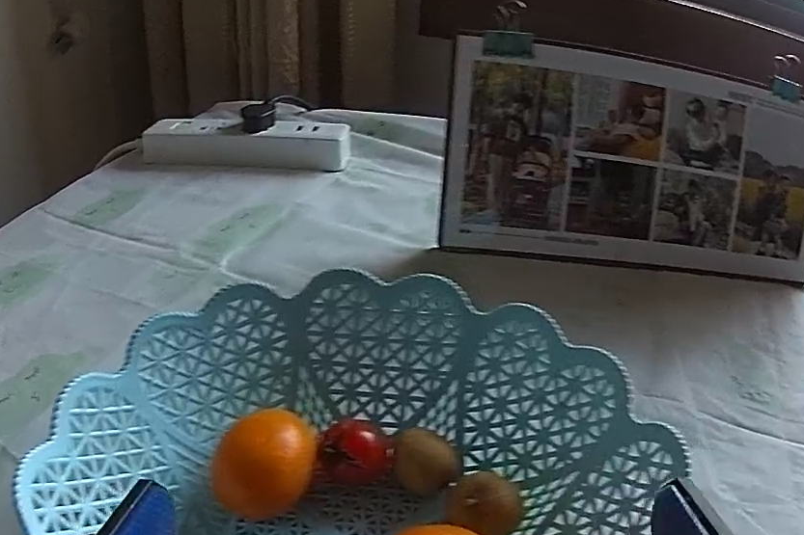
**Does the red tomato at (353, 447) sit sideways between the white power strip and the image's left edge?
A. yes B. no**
B

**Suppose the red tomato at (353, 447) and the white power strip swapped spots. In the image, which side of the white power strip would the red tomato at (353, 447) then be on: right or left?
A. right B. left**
B

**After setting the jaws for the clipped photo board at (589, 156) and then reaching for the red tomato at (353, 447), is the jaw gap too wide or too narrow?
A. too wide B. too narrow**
A

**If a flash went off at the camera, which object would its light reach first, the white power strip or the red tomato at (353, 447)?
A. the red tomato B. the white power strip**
A

